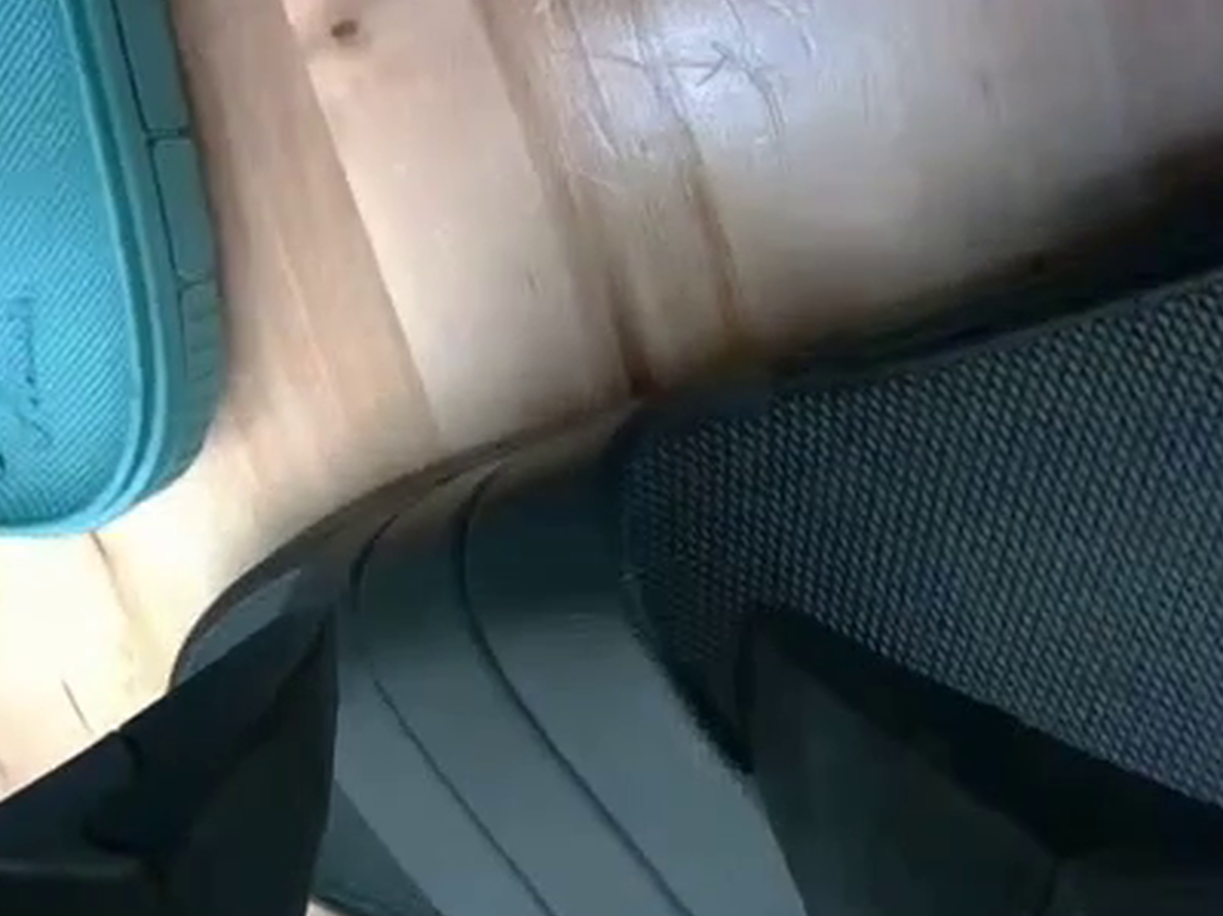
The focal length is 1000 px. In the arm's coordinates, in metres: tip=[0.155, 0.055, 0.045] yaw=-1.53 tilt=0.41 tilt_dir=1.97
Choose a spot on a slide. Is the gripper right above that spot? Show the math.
Slide: at (534, 663)
Going straight down, the gripper lands at: (574, 619)
Error right in the image ~ -0.005 m
Error up in the image ~ -0.008 m
Image right, in the arm's axes = (cos(yaw), sin(yaw)) = (cos(-1.53), sin(-1.53)) = (0.041, -0.999)
Image up, in the arm's axes = (-sin(yaw), cos(yaw)) = (0.999, 0.041)
Move = error right * image right + error up * image up = -0.005 * (0.041, -0.999) + (-0.008) * (0.999, 0.041) = (-0.008, 0.005) m
Target = tip + move = (0.155, 0.055) + (-0.008, 0.005) = (0.147, 0.060) m
Distance to move = sqrt((-0.008)**2 + 0.005**2) = 0.009 m
Lined up (within 0.02 m)? 0.009 < 0.02, so yes
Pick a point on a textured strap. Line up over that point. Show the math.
Textured strap: at (1086, 510)
Going straight down, the gripper lands at: (574, 619)
Error right in the image ~ 0.049 m
Error up in the image ~ 0.015 m
Image right, in the arm's axes = (cos(yaw), sin(yaw)) = (cos(-1.53), sin(-1.53)) = (0.041, -0.999)
Image up, in the arm's axes = (-sin(yaw), cos(yaw)) = (0.999, 0.041)
Move = error right * image right + error up * image up = 0.049 * (0.041, -0.999) + 0.015 * (0.999, 0.041) = (0.017, -0.048) m
Target = tip + move = (0.155, 0.055) + (0.017, -0.048) = (0.172, 0.007) m
Distance to move = sqrt(0.017**2 + (-0.048)**2) = 0.051 m
Lined up before the move (within 0.02 m)? 0.051 >= 0.02, so no
